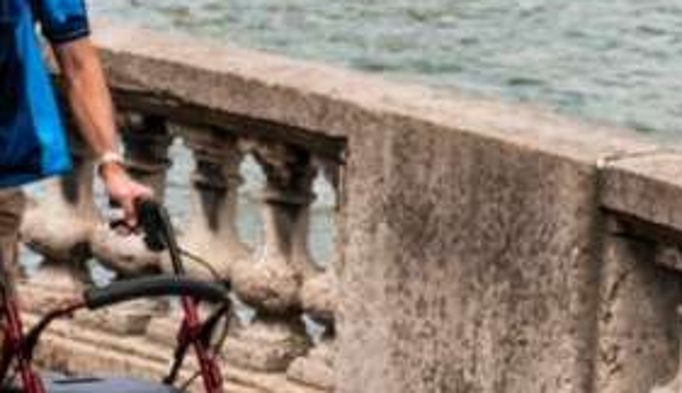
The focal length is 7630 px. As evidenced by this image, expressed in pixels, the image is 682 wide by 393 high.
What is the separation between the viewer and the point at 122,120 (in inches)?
734

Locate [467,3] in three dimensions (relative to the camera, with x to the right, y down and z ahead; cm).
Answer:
(124, -189, 7473)

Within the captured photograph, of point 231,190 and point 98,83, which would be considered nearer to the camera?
point 98,83

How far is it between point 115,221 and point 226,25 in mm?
56066

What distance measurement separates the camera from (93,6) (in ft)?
229

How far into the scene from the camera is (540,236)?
16.2m

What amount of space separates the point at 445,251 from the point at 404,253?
0.86 ft

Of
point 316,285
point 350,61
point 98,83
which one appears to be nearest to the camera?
point 98,83

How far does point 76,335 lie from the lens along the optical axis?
1886 centimetres

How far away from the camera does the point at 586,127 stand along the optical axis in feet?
55.4

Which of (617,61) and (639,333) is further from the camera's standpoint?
(617,61)

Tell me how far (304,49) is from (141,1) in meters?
3.89

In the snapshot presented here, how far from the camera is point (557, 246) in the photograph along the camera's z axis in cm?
1617

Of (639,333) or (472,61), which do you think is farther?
(472,61)

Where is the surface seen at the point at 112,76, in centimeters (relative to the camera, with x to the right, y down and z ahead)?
(-55, -29, 1837)

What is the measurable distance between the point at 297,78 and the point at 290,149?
0.34 m

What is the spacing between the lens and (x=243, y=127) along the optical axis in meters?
17.9

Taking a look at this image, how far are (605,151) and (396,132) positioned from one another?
0.89m

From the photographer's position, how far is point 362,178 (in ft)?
56.3

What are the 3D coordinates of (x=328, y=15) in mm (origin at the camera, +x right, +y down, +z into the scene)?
(-115, -1718, 72516)

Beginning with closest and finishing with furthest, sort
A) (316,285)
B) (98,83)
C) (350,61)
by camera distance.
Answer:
(98,83) → (316,285) → (350,61)

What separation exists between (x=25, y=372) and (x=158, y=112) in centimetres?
441

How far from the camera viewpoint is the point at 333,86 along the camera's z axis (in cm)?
1740
